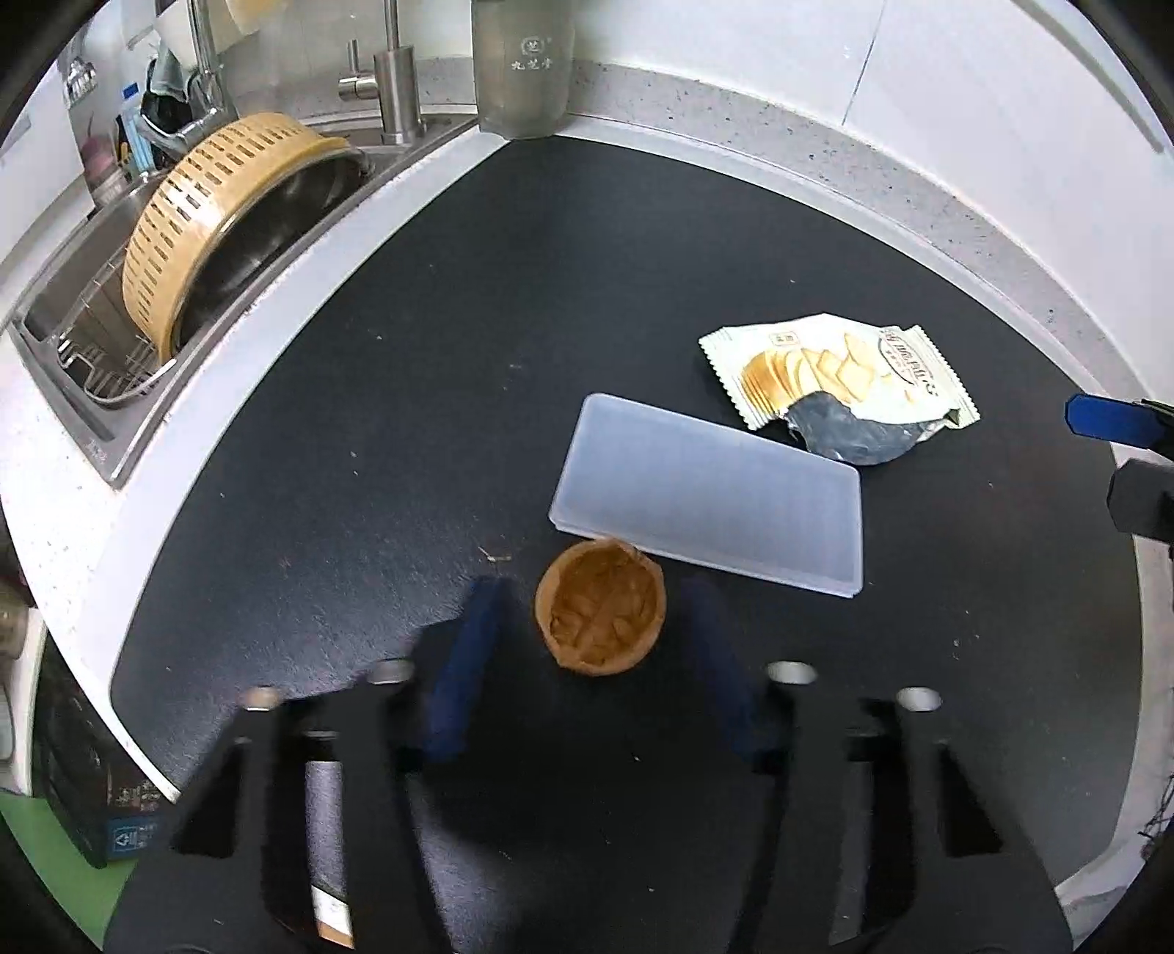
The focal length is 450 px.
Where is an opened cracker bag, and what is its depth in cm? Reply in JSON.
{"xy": [836, 379], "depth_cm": 14.8}
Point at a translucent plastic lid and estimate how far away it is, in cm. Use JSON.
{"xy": [708, 499], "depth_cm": 14.2}
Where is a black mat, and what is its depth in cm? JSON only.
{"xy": [410, 381], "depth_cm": 16.2}
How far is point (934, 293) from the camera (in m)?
0.248
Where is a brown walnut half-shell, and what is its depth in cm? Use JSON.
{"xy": [601, 621], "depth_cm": 12.0}
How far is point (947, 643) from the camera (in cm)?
12.9
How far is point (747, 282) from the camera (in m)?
0.210
